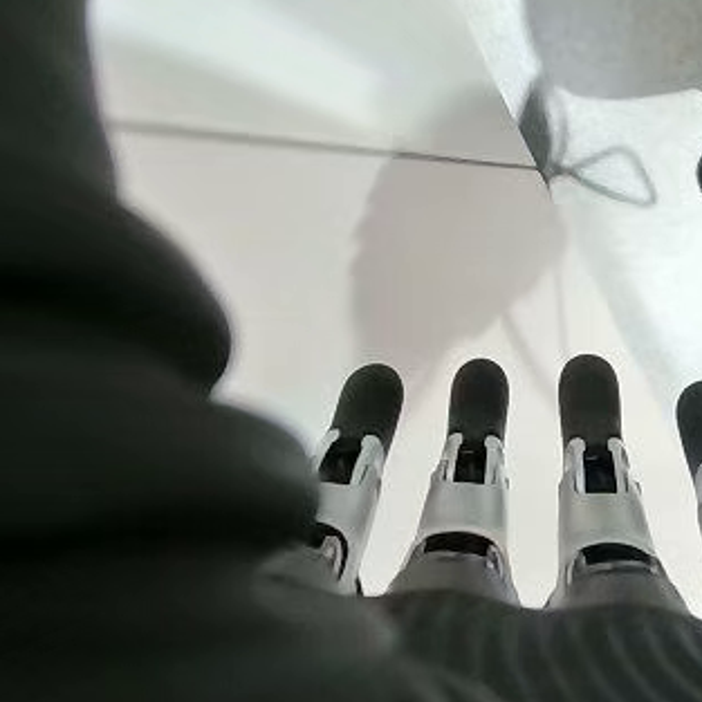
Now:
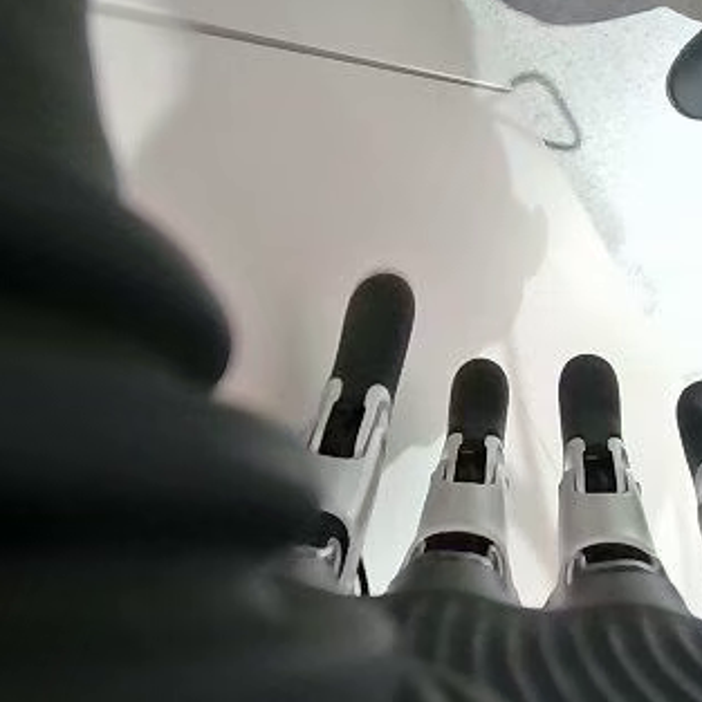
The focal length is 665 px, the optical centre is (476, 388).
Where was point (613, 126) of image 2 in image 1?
[638, 206]
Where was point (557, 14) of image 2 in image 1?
[591, 92]
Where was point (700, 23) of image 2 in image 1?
out of view
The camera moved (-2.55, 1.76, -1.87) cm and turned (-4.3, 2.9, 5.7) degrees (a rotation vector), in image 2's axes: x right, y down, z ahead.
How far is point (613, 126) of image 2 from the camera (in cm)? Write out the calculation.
Match in image 1: (638, 206)
Lens distortion: small
Without the rotation = (638, 206) rotated by (4.3, -2.9, -5.7) degrees = (585, 140)
Parallax in x = 585 - 613 = -28 px
Pixels from centre = 585 - 476 = 109 px
Depth = (focal length * move right - pixels from centre * move ahead) / parallax = (665 * (-2.55) - 109 * (-1.87)) / (-28) = (-1695.75 - (-203.83)) / (-28) = -1491.92 / (-28) = 53.3 cm
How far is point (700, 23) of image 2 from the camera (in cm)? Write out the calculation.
Match in image 1: out of view, so can't triangulate
Estimated depth ≈ 49.8 cm
